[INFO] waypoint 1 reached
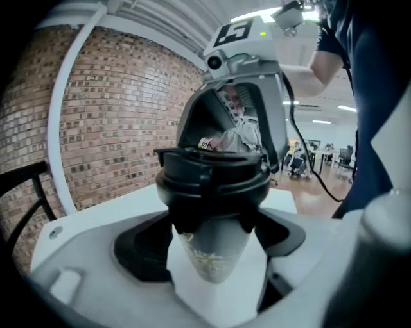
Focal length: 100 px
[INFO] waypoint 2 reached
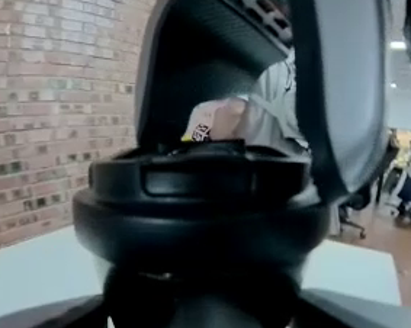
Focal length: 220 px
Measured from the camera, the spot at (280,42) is 13.7cm away.
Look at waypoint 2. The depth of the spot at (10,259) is 27.8cm.
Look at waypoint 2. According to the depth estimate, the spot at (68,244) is 35.6cm from the camera.
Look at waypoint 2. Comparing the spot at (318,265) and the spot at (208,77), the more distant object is the spot at (318,265).
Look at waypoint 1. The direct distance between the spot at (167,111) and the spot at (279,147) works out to 129.1cm.
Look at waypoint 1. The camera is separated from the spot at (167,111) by 104.5cm.
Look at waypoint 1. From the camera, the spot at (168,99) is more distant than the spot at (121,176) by 28.7cm.
